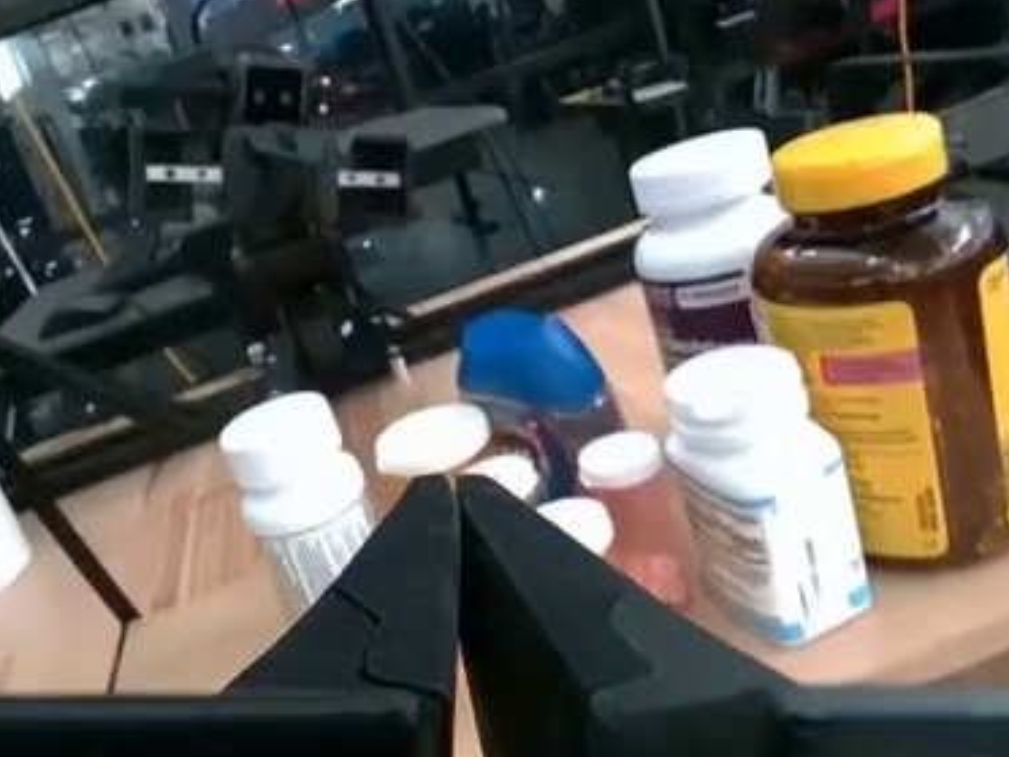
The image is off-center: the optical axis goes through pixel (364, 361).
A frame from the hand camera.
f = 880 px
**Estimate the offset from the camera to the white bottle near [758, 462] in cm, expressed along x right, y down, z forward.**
(10.5, 2.8, 24.3)

